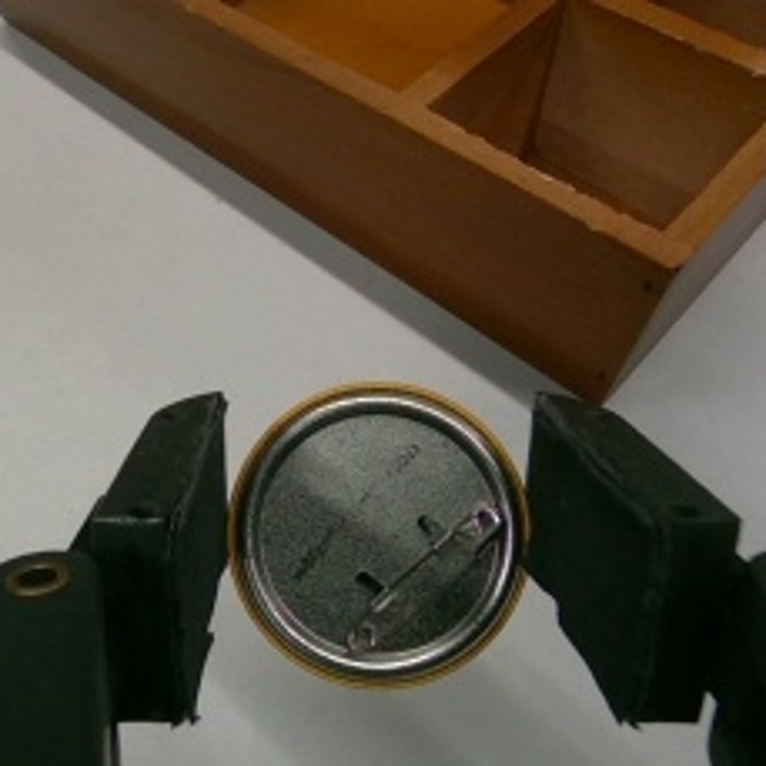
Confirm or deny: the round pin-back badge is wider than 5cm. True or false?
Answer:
False.
